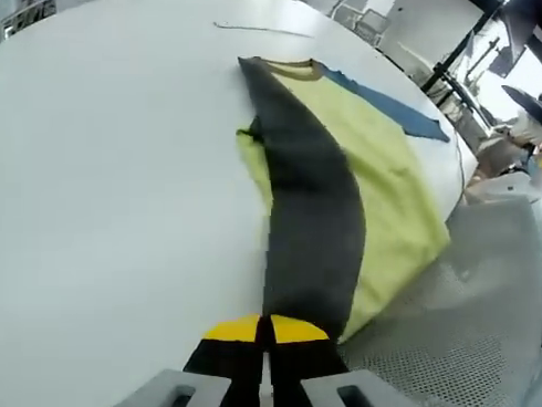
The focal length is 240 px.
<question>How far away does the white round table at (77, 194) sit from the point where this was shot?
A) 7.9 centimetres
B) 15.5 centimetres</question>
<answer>B</answer>
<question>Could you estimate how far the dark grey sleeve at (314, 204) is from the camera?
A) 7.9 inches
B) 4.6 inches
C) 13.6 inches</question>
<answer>A</answer>
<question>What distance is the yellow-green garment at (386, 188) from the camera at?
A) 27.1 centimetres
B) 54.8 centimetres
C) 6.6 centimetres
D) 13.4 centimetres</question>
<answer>A</answer>
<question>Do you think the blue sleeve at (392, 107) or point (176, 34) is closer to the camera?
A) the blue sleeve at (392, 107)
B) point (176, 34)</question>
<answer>B</answer>
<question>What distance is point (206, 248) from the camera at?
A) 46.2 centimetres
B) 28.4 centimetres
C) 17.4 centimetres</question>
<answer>C</answer>
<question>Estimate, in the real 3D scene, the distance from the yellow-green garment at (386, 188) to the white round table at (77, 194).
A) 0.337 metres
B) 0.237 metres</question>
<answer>A</answer>
